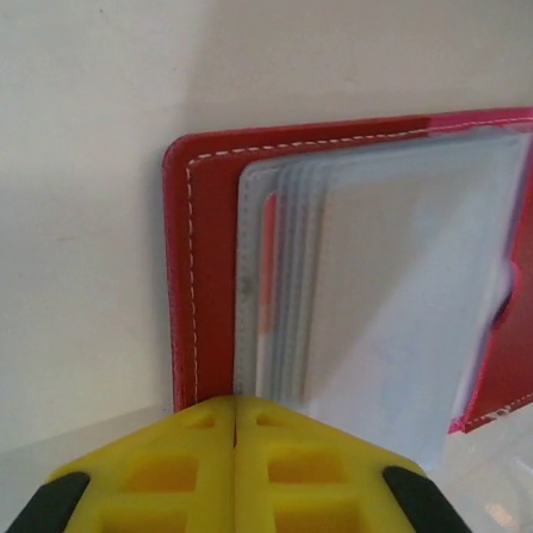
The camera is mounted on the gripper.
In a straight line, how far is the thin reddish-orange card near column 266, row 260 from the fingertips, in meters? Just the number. 0.035
